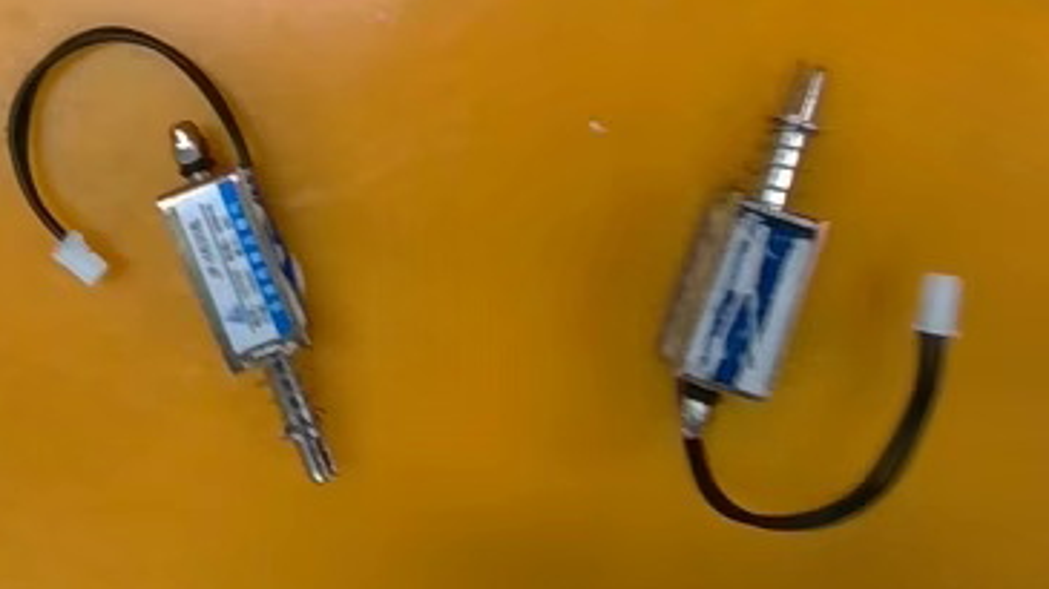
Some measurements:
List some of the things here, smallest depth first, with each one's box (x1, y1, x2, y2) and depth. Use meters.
1. small metal solenoid: [661, 66, 960, 532], 0.175 m
2. small metal solenoid: [158, 121, 336, 483], 0.176 m

